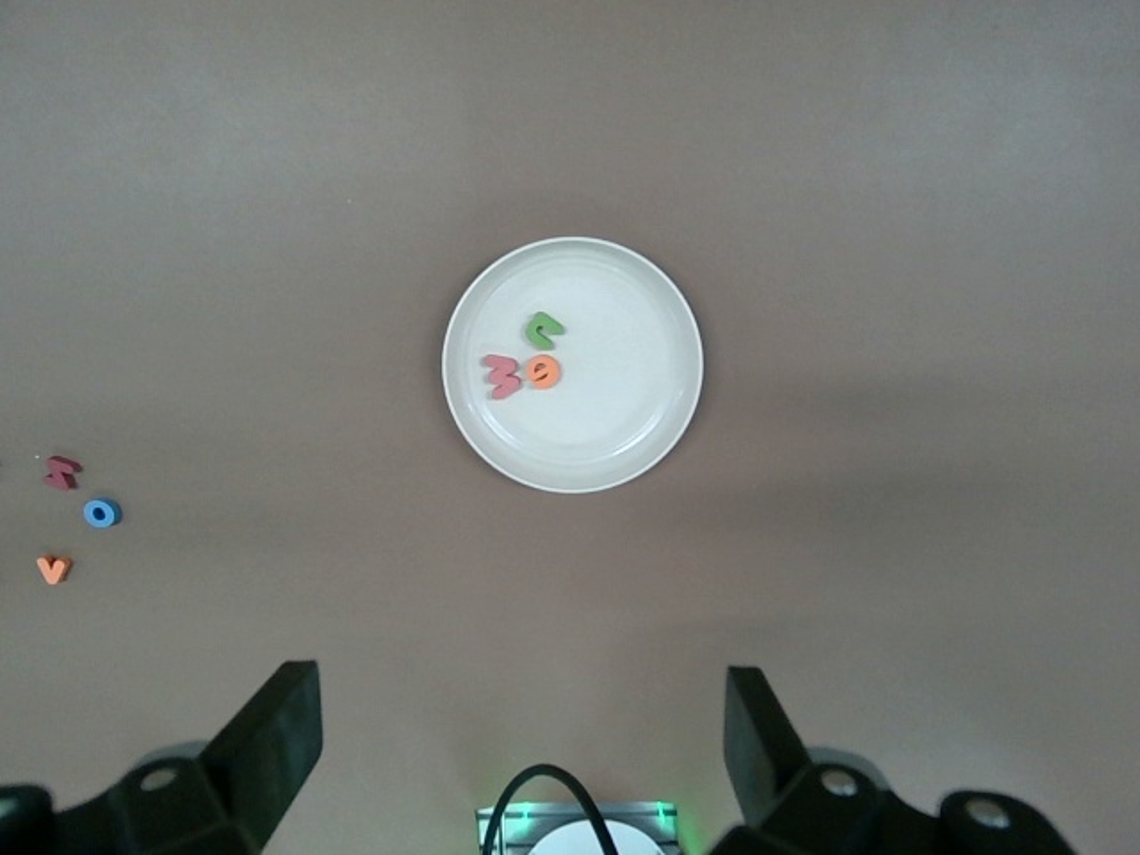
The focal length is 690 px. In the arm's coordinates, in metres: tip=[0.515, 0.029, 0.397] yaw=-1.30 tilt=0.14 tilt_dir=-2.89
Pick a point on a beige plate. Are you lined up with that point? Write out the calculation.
Beige plate: pixel (624, 401)
Spot straight below the gripper: (556, 379)
Error right in the picture ~ 0.054 m
Error up in the picture ~ -0.019 m
Picture right, in the arm's axes = (cos(yaw), sin(yaw)) = (cos(-1.30), sin(-1.30)) = (0.267, -0.964)
Picture up, in the arm's axes = (-sin(yaw), cos(yaw)) = (0.964, 0.267)
Move = error right * picture right + error up * picture up = 0.054 * (0.267, -0.964) + (-0.019) * (0.964, 0.267) = (-0.004, -0.057) m
Goal = tip + move = (0.515, 0.029) + (-0.004, -0.057) = (0.511, -0.028) m
Length of the move = sqrt((-0.004)**2 + (-0.057)**2) = 0.057 m
Lined up (within 0.02 m)? 0.057 >= 0.02, so no
